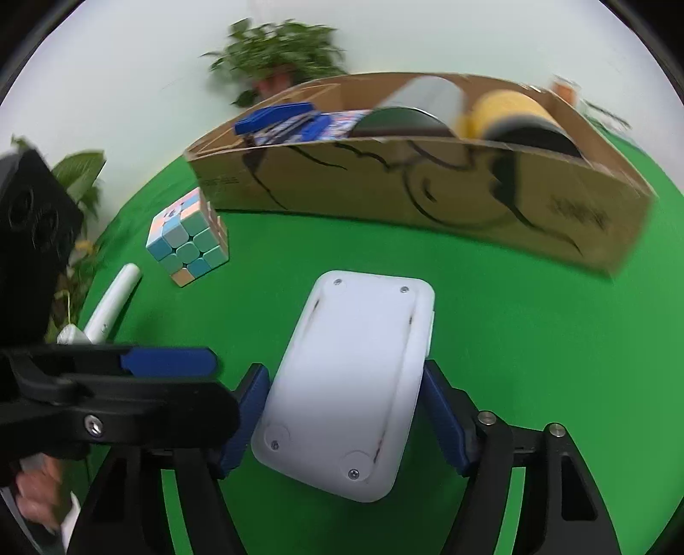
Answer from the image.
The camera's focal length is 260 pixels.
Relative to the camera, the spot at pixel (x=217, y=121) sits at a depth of 28.0 inches.
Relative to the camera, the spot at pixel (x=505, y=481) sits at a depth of 1.8 inches.
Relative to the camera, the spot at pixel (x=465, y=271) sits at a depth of 6.1 inches.
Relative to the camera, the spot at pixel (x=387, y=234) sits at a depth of 7.3 inches.
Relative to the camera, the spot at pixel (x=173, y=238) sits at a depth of 6.7 inches.
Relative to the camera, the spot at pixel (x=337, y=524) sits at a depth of 3.5 inches.
